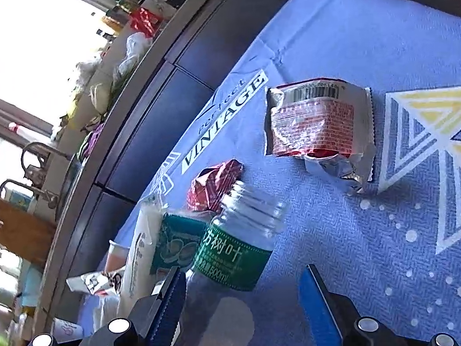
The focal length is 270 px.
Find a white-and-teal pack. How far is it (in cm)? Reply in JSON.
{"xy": [159, 245], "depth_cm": 17.3}
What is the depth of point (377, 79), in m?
0.15
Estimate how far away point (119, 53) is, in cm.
92.7
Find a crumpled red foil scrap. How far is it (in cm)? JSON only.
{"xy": [214, 182], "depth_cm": 23.6}
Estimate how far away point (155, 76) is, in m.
0.61
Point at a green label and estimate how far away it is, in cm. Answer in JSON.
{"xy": [225, 271], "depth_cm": 13.9}
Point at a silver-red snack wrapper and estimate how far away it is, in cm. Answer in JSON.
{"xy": [318, 125], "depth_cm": 15.1}
